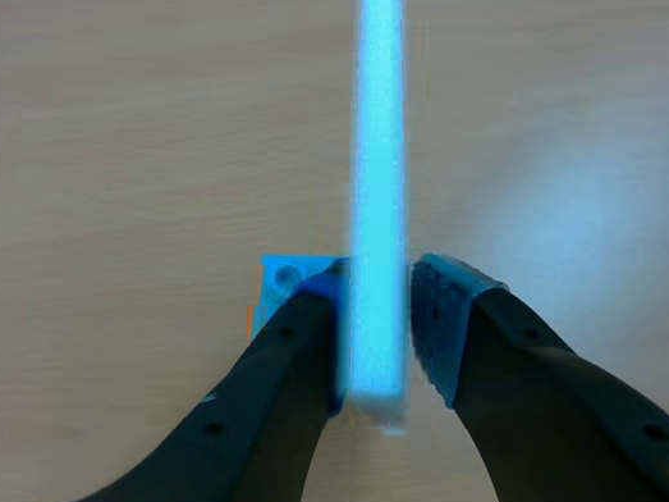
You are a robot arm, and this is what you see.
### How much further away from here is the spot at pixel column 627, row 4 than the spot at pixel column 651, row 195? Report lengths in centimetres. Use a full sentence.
Along the optical axis, the spot at pixel column 627, row 4 lies beyond the spot at pixel column 651, row 195 by 4.3 centimetres.

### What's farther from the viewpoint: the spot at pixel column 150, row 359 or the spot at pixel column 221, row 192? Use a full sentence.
Seen from the camera, of the spot at pixel column 150, row 359 and the spot at pixel column 221, row 192 the further one is the spot at pixel column 221, row 192.

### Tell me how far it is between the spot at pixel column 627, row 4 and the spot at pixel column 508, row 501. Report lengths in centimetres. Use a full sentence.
Measured in 3D, the distance from the spot at pixel column 627, row 4 to the spot at pixel column 508, row 501 is 22.0 centimetres.

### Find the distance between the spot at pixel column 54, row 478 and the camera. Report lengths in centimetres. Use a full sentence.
The z-distance from the camera to the spot at pixel column 54, row 478 is 15.3 centimetres.

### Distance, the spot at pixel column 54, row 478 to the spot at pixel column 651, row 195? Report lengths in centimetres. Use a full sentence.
The distance of the spot at pixel column 54, row 478 from the spot at pixel column 651, row 195 is about 21.9 centimetres.

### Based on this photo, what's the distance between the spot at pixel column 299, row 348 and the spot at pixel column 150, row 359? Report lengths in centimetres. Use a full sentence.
The distance of the spot at pixel column 299, row 348 from the spot at pixel column 150, row 359 is about 8.5 centimetres.

